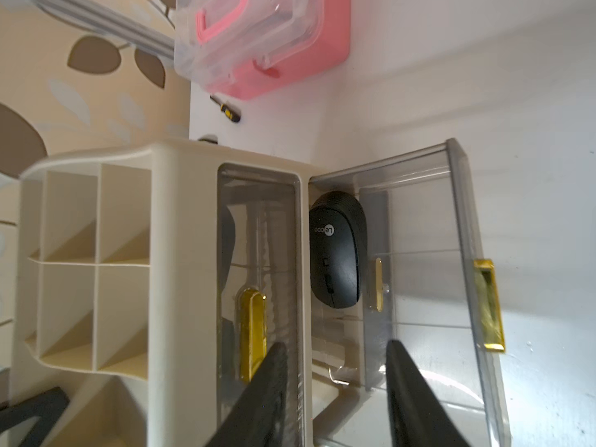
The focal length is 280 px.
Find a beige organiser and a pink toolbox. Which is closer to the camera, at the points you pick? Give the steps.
Beige organiser: at (160, 228), depth ≈ 13.0 cm
Pink toolbox: at (262, 14), depth ≈ 30.8 cm
Depths: 13.0 < 30.8
Closer to the camera: beige organiser
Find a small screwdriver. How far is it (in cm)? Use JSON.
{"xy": [232, 113], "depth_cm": 50.3}
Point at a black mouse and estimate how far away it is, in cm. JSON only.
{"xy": [339, 292], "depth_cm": 24.0}
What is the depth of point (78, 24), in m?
0.54
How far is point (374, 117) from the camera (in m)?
0.35
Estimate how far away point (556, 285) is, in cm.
23.6
